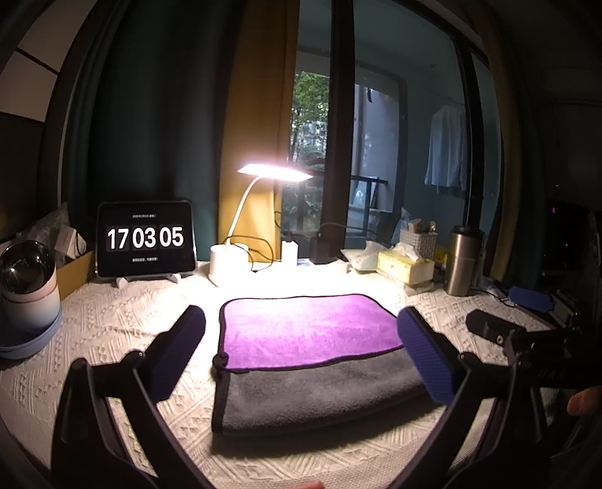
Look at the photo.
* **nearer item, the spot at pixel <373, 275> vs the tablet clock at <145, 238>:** The tablet clock at <145, 238>.
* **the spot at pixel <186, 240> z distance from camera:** 50cm.
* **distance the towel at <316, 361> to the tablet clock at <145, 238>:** 44cm.
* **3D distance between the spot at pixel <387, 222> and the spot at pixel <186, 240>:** 229cm.
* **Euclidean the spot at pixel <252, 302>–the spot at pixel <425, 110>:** 244cm.
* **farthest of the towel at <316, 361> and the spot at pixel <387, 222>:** The spot at pixel <387, 222>.
